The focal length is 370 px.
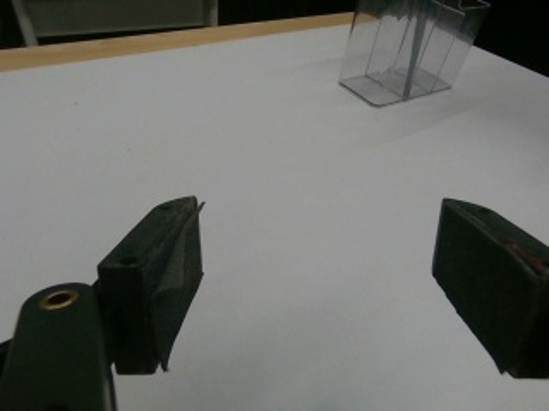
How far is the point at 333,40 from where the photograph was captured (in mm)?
482

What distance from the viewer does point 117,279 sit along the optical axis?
6.8 centimetres

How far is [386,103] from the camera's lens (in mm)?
361

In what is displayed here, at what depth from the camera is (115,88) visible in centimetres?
32.3

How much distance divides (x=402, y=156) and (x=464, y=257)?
22.9 centimetres

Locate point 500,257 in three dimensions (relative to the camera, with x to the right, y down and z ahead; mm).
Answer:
(45, 11, 74)

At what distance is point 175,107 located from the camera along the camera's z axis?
314mm

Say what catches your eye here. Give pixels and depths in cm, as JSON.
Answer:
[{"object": "holder", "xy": [410, 52], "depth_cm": 33.2}]

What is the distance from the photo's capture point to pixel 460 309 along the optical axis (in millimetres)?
89

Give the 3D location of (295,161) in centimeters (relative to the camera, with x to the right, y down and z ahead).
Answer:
(1.6, -3.2, 27.7)

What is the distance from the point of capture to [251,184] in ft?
0.83

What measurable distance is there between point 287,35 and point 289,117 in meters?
0.21

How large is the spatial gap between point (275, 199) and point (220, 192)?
0.118 ft

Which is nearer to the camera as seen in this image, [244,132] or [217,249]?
[217,249]

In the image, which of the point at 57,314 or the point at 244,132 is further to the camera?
the point at 244,132

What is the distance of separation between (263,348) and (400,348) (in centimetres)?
6.7

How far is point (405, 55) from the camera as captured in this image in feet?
1.09

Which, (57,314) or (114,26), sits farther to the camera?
(114,26)
